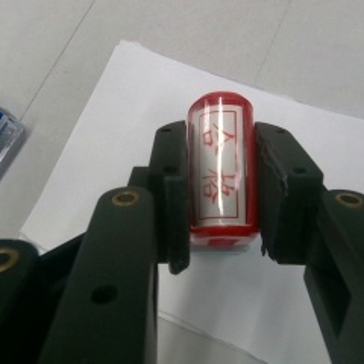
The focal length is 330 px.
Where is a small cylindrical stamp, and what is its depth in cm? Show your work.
Location: (220, 172)
Opposite edges: (219, 91), (224, 246)
Span in the image = sqrt((224 - 219)^2 + (246 - 91)^2) = 155 px
True span ≈ 4.9 cm
Distance = focal length * true span / span in the image = 330 * 4.9 / 155 = 10.4 cm
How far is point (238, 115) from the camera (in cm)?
10.4
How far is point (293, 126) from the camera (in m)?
0.15
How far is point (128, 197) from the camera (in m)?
0.08
